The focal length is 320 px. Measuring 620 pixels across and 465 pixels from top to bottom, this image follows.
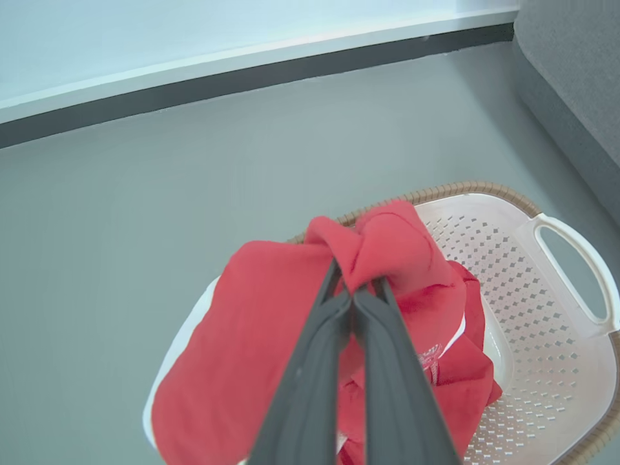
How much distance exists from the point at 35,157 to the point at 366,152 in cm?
47.3

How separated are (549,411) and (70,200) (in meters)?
0.60

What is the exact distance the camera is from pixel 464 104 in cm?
49.9

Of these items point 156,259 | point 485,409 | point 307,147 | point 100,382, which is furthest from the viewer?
point 307,147

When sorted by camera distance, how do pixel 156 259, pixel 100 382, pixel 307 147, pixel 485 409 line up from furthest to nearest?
1. pixel 307 147
2. pixel 156 259
3. pixel 100 382
4. pixel 485 409

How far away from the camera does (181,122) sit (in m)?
0.50

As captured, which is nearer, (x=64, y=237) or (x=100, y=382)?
(x=100, y=382)

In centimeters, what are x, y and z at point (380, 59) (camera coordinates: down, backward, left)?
(-29.8, -53.3, -12.2)

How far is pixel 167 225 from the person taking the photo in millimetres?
424

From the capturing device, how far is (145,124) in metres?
0.50

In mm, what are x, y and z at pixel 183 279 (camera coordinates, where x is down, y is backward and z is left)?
(58, -391, 148)

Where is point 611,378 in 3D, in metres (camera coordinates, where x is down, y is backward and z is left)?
(0.116, -0.204, -0.238)

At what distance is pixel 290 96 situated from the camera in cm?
51.5

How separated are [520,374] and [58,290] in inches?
21.14

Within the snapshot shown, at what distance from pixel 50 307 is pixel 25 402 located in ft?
0.33

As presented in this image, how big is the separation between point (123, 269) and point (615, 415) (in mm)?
500

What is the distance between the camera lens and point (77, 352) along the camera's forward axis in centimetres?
36.0

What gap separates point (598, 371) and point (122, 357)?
46.4 centimetres

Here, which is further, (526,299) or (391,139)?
(391,139)

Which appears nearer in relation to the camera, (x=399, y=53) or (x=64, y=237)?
(x=64, y=237)

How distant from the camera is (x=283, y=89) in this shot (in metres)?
0.52

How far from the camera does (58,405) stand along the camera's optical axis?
0.34 metres

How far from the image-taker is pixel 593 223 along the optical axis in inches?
15.59
